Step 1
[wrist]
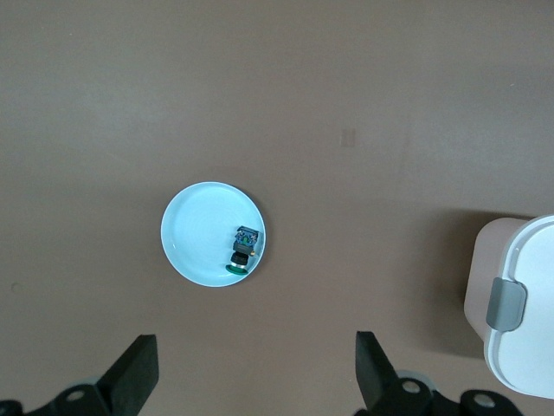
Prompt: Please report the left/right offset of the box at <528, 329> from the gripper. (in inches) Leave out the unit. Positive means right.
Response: 13.0

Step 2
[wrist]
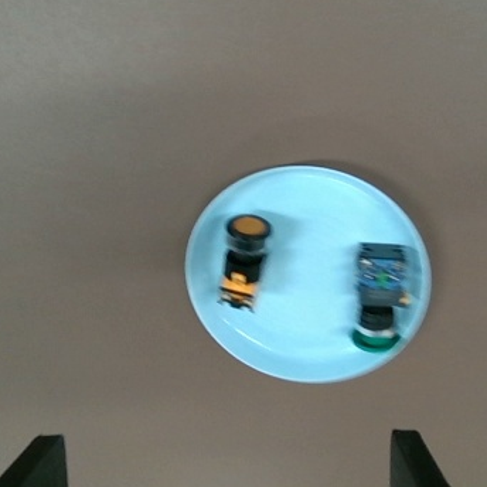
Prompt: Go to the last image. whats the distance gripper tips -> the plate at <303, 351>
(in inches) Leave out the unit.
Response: 12.1

